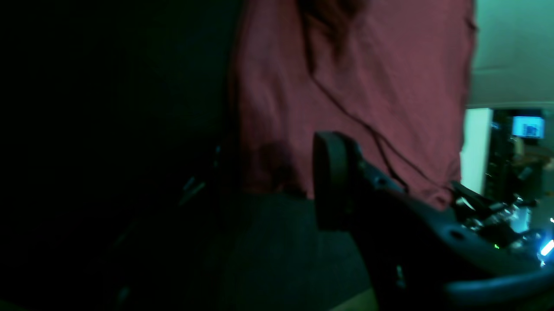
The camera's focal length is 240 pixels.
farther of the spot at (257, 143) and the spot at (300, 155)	the spot at (300, 155)
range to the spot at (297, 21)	14 cm
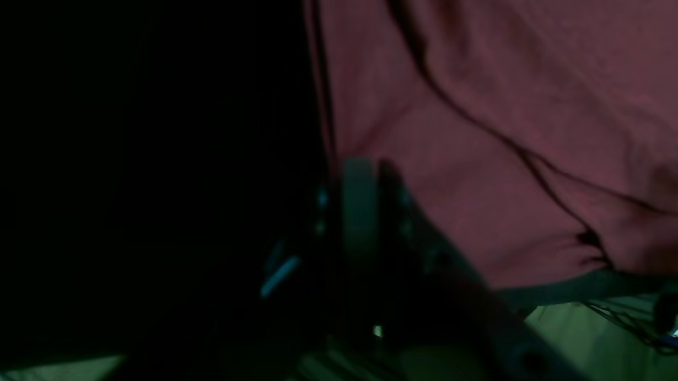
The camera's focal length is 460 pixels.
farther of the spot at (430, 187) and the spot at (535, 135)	the spot at (535, 135)
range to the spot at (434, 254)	9 cm
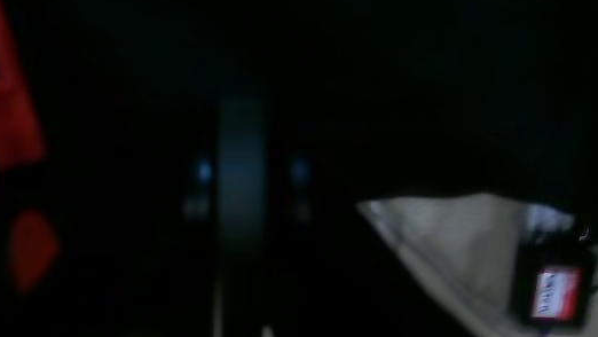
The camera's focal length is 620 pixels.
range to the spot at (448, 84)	15 cm
